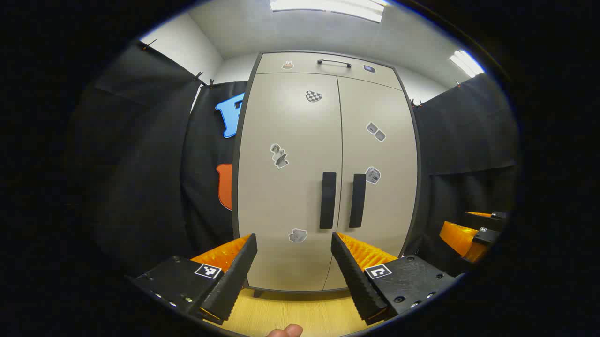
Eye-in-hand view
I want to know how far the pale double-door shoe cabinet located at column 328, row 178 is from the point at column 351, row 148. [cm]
Best guess: 10.9 centimeters.
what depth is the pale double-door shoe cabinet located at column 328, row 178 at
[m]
Estimated at 0.308 meters.
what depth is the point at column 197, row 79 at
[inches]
Estimated at 25.4 inches.
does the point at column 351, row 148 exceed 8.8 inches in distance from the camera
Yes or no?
Yes
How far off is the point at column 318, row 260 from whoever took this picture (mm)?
About 336 millimeters.
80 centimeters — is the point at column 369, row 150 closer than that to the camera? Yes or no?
Yes
